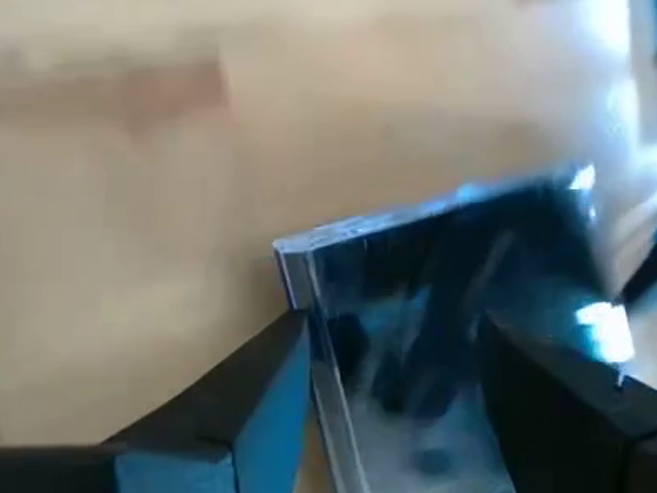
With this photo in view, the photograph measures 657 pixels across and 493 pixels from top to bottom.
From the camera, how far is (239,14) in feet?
0.424

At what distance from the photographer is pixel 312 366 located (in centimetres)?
11.9

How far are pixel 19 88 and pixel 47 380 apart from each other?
53mm

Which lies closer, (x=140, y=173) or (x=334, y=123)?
(x=140, y=173)

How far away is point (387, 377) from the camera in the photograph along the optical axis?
0.421ft

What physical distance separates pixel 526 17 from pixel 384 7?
3.43 inches

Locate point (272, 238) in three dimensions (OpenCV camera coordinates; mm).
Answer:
(-13, -2, 128)

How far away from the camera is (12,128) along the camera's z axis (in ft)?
0.316

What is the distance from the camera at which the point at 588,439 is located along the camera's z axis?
65 mm

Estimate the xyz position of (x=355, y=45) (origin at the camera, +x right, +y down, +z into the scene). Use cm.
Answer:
(0.8, -5.8, 15.3)

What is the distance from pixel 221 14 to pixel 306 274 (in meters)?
0.065

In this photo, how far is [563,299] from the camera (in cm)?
16.4

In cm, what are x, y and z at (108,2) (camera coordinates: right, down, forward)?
(-4.5, -5.0, 11.0)

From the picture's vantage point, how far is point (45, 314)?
3.80 inches

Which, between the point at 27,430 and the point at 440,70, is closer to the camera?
the point at 27,430

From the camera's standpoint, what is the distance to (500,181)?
190 mm

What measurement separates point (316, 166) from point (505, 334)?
0.069 metres

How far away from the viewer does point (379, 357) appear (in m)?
0.126

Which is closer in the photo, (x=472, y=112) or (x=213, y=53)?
(x=213, y=53)

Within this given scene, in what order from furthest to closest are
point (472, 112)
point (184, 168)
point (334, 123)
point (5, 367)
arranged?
point (472, 112)
point (334, 123)
point (184, 168)
point (5, 367)

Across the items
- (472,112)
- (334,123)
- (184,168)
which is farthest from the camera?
(472,112)
